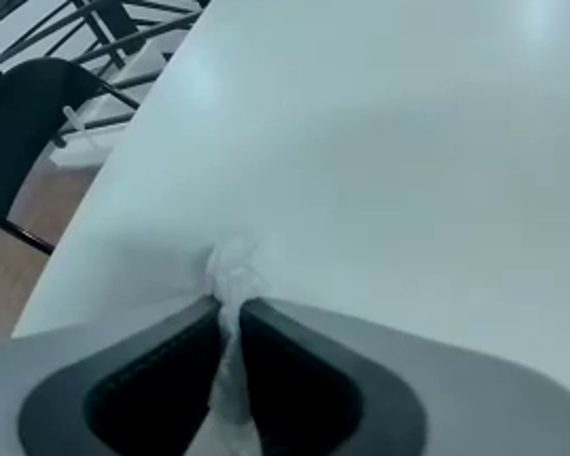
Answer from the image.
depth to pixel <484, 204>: 5.0 in
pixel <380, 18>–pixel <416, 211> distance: 7.0 in
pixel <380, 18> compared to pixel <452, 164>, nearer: Pixel <452, 164>
